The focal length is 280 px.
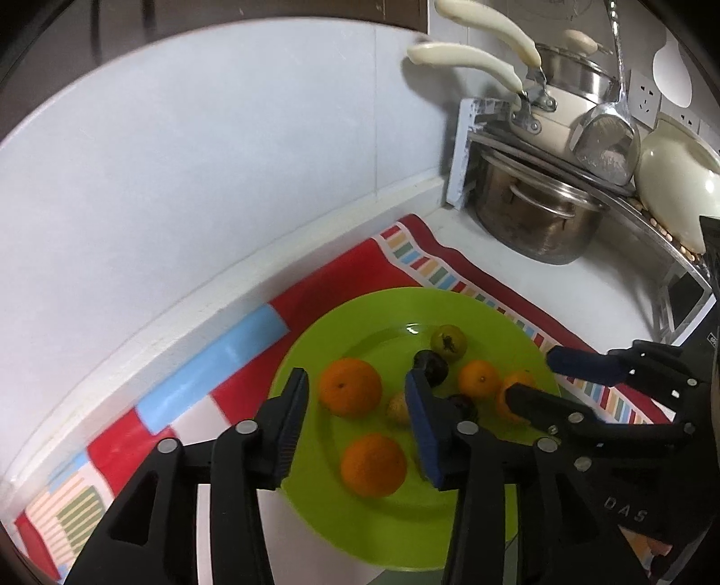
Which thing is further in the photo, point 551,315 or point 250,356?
point 551,315

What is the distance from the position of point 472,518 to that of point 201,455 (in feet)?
0.25

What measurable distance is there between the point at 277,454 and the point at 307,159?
0.21 m

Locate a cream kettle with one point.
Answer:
(675, 189)

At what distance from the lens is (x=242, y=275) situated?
21.7cm

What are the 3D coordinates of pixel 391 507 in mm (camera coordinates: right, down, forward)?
(22, 128, 140)

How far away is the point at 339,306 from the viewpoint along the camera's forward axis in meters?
0.23

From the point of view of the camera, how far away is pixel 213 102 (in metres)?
0.12

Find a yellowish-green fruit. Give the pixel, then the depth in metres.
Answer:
[398,407], 0.168 metres

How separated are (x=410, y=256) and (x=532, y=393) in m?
0.21

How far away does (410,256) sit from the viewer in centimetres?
29.2

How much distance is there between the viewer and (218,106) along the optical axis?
0.414 feet

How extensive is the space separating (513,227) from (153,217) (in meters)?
0.36

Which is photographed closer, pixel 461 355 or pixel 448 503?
pixel 448 503

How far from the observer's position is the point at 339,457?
0.540 ft

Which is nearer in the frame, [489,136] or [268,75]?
[268,75]

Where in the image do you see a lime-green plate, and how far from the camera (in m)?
[495,315], 0.221 m

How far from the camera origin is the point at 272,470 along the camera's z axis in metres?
0.07

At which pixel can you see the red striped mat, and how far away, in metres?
(225, 360), 0.209 metres

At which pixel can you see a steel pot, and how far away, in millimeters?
(536, 221), 262 millimeters

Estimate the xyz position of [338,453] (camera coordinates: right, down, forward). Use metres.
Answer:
(-0.013, 0.100, 0.167)

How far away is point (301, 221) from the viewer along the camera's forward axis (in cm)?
23.9
